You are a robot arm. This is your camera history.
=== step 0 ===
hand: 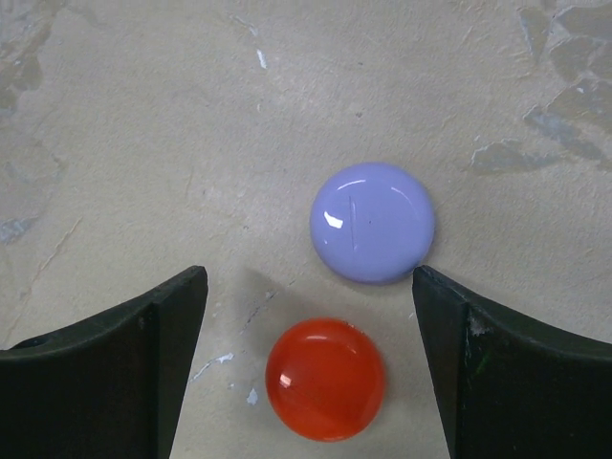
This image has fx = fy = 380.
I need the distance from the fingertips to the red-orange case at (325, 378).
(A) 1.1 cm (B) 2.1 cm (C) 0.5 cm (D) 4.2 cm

D

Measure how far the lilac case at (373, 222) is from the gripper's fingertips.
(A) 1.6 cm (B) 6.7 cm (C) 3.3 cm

C

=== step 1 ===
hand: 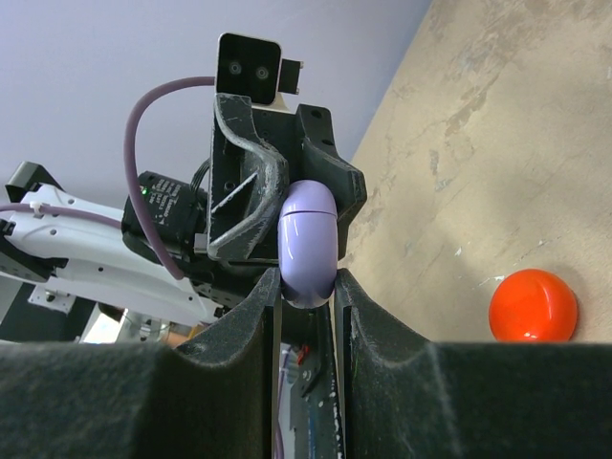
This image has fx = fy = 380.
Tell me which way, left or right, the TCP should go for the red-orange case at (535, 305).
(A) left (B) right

B

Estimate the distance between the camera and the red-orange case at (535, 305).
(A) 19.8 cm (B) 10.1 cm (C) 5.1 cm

A

